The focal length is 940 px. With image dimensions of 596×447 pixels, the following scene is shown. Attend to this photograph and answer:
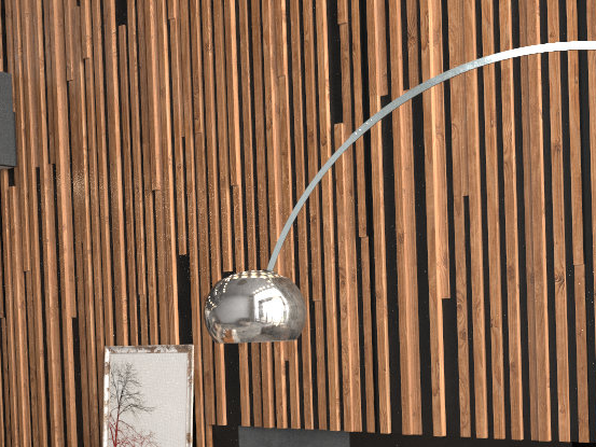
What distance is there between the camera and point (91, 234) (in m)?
5.84

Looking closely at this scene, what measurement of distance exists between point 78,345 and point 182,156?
142cm

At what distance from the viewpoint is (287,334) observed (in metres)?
2.83

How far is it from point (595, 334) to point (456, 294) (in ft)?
2.21

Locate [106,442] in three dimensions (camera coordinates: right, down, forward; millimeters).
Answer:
(-1151, 1305, 5534)

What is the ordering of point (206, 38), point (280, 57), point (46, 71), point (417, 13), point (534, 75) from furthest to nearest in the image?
point (46, 71)
point (206, 38)
point (280, 57)
point (417, 13)
point (534, 75)

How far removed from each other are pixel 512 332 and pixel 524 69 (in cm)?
113

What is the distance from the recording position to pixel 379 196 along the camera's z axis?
455cm

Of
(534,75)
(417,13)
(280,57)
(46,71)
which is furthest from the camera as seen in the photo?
(46,71)

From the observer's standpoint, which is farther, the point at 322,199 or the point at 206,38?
the point at 206,38

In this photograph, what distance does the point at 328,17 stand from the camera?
484cm

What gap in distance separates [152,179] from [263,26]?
1086mm

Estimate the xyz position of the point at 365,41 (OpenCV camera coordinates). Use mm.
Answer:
(326, -863, 4691)

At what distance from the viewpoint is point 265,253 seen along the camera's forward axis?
497 centimetres

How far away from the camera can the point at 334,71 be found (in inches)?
189

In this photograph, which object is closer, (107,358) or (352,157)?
(352,157)

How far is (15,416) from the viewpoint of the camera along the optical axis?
6179mm

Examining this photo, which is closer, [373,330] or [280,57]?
[373,330]

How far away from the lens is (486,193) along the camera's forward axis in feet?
13.9

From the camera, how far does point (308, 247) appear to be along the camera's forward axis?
4.82m

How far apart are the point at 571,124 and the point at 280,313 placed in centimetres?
183

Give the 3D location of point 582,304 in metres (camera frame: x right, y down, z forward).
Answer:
(1.19, 0.34, 3.92)

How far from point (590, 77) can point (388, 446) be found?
2159 millimetres
